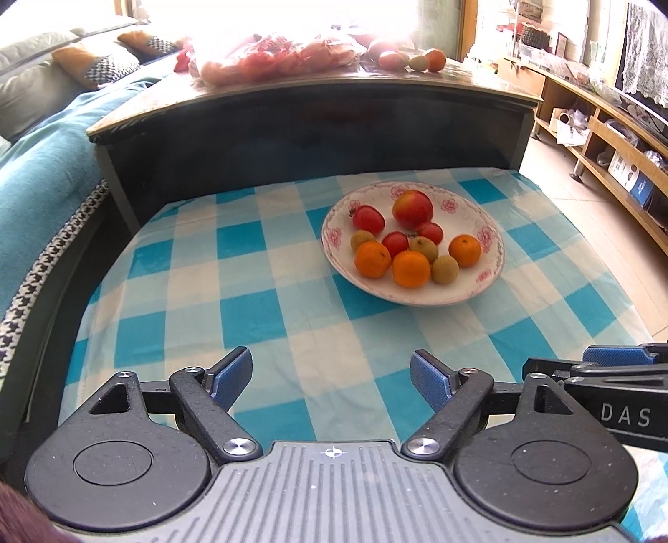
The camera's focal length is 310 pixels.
- Tell me the distance between the camera and the point at column 373, row 51. A rough figure will do.
- The camera sees the point at column 373, row 51 at a depth of 0.37 meters.
- What depth does the camera see the point at column 493, row 304 at? A rough figure will do.
- The camera depth at the point at column 493, row 304 is 0.27 meters.
- Would the point at column 181, row 501 be more than 0.02 meters from the camera in this shot? (yes/no)
- Yes
- Please give distance of the point at column 493, row 304 from the point at column 454, row 59. A rough figure will do.
- The 3D distance between the point at column 493, row 304 and the point at column 454, row 59 comes to 2.89 meters.
- Could you check if the point at column 454, row 59 is closer to the camera than 4 meters? (yes/no)
- Yes
- please estimate depth for the point at column 165, row 318
A rough figure will do.
- In camera coordinates, the point at column 165, row 318 has a depth of 0.27 meters.
- how far away is the point at column 599, row 231 from the camera in this shot
A rough figure will do.
- From where the picture was taken, the point at column 599, row 231 is about 0.78 meters away.
